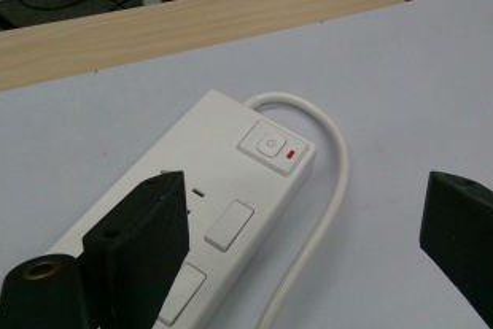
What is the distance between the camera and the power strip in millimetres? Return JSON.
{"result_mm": 211}

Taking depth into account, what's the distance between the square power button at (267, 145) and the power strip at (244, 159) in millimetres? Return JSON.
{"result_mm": 18}

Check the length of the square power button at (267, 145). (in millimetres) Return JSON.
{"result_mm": 37}

